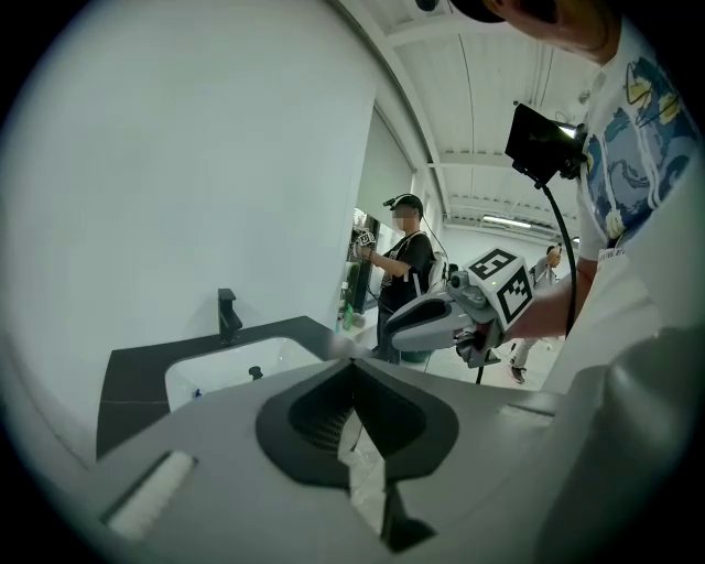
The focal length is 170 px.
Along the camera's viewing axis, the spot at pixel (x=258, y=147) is 45.6 cm out.
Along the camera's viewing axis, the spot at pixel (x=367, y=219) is 151.0 cm out.
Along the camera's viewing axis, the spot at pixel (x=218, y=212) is 42.6 cm out.
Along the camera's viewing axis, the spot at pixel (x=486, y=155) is 163.1 cm out.
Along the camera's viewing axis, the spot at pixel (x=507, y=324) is 15.2 cm out.
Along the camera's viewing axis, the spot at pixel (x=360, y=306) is 187.3 cm out.
